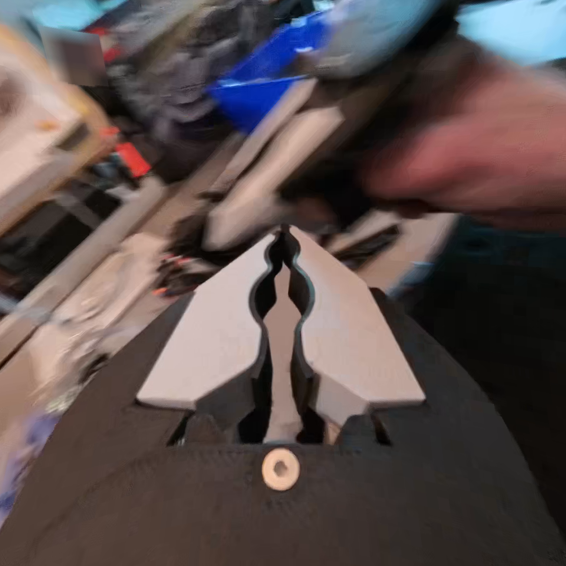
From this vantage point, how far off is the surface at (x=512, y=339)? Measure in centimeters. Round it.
approx. 16 cm
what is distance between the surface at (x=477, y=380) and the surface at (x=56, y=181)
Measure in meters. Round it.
approx. 0.42 m
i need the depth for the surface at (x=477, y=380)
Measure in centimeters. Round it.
approx. 15 cm
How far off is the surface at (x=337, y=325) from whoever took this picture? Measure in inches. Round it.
approx. 3 in
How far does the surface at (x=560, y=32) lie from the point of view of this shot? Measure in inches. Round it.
approx. 12 in
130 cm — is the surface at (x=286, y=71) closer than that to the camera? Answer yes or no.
yes
